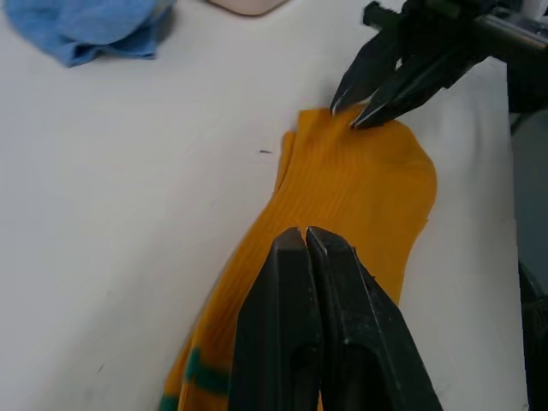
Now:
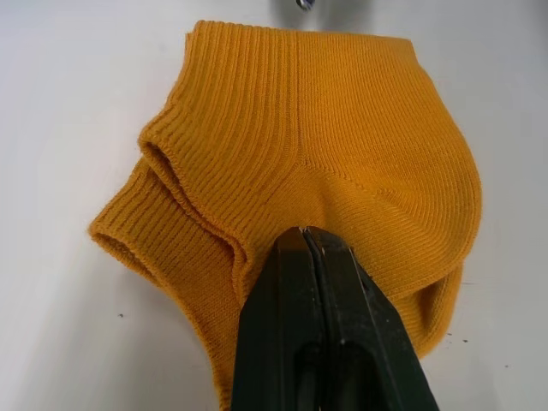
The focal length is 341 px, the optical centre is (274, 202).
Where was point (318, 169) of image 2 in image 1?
hidden
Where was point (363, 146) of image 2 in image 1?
hidden
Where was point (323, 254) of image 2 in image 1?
on the gripper
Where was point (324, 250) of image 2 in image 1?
on the gripper
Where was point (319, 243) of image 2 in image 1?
on the gripper
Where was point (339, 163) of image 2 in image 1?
hidden
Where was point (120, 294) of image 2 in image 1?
[105, 302]
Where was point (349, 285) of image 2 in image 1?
on the gripper
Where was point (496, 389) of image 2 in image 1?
out of view
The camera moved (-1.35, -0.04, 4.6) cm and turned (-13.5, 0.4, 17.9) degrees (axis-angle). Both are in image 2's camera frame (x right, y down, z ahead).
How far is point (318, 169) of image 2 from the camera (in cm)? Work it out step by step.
In image 1: hidden, so can't triangulate
Estimated depth ≈ 10.7 cm
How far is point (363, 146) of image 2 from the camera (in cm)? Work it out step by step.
In image 1: hidden, so can't triangulate
Estimated depth ≈ 11.0 cm
